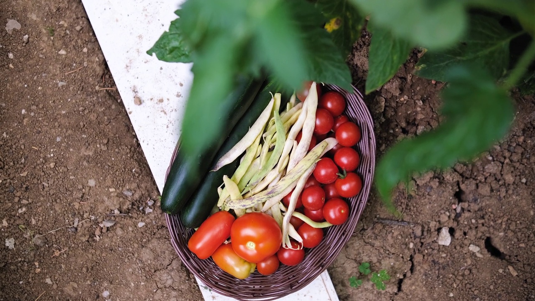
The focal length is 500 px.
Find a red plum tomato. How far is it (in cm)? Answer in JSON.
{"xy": [210, 234], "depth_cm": 58.3}
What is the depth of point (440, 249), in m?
0.629
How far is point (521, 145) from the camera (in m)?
0.590
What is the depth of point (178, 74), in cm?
64.2
